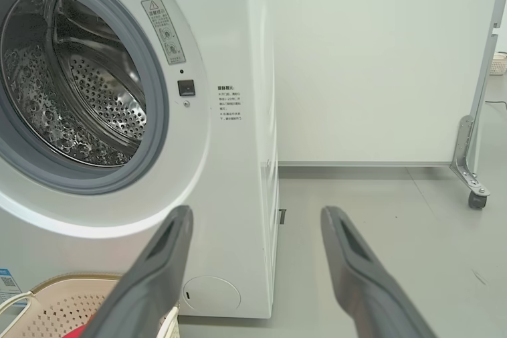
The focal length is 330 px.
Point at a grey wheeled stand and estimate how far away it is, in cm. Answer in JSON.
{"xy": [477, 198], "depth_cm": 92.1}
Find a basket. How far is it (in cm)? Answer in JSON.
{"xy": [64, 300], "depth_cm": 61.0}
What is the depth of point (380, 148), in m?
1.042
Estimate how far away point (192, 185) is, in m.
0.497
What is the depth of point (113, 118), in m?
0.874
